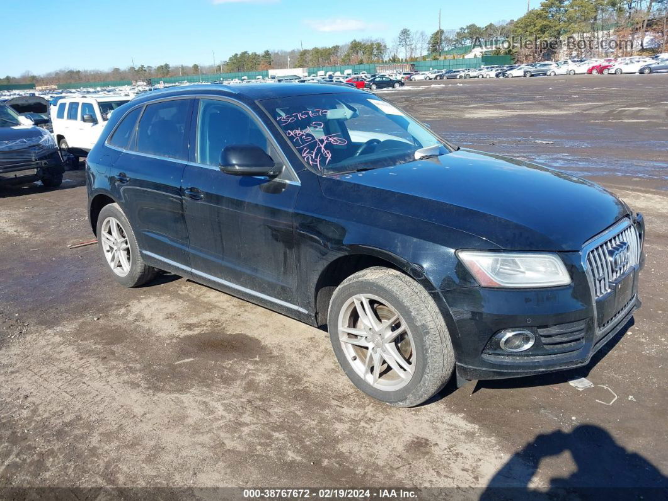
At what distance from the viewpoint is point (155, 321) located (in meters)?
4.64

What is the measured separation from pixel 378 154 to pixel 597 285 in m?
1.70

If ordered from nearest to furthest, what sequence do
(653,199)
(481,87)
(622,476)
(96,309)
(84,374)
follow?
(622,476) → (84,374) → (96,309) → (653,199) → (481,87)

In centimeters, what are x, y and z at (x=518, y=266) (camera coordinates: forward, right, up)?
(281, 93, -8)

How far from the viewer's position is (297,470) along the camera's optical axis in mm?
2793

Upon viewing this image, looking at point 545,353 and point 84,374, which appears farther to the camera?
point 84,374

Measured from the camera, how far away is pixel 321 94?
4.35 metres

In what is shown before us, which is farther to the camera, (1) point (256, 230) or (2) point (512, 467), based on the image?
(1) point (256, 230)

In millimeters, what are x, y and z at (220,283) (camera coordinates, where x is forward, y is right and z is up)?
(4227, -861, -254)

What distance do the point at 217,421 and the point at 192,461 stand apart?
0.35 meters

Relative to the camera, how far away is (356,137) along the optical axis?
4.05m

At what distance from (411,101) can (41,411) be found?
3099cm

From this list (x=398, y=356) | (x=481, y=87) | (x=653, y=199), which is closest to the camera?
(x=398, y=356)

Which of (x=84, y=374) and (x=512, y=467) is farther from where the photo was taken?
(x=84, y=374)

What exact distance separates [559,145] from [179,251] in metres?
10.9

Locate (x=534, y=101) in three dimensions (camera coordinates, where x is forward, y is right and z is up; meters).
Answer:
(27.47, 9.93, 7.39)

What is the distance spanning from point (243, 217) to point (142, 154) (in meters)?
1.53

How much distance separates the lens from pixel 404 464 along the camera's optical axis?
280 centimetres

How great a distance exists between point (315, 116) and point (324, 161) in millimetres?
538

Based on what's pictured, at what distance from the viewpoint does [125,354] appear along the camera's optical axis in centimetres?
408

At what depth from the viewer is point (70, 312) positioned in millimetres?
4910

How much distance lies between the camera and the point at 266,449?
2967mm

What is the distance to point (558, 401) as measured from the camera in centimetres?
327
